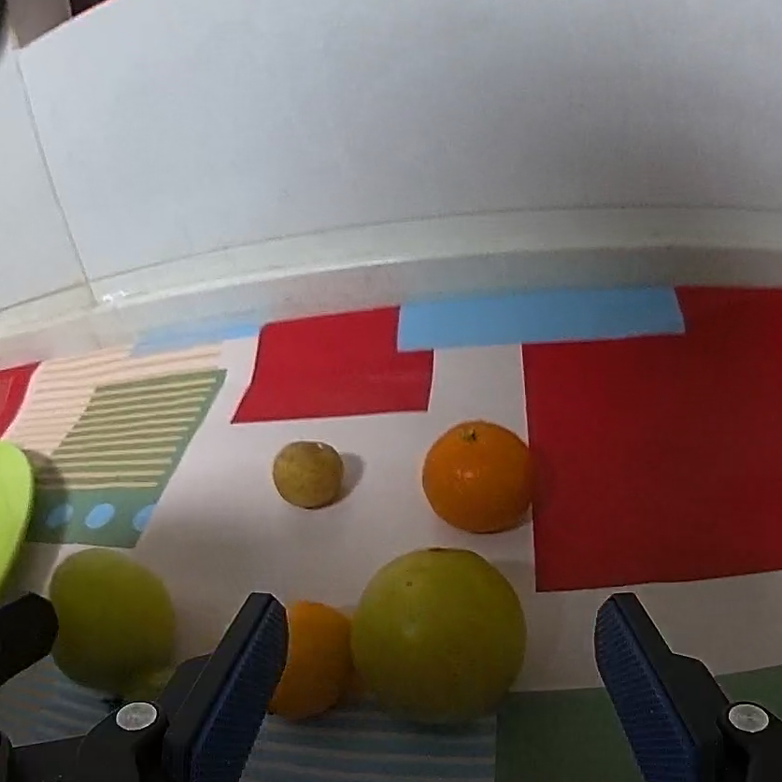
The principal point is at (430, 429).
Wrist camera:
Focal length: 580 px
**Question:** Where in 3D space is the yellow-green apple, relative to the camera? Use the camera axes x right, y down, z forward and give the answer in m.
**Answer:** (-0.001, 0.046, 0.137)

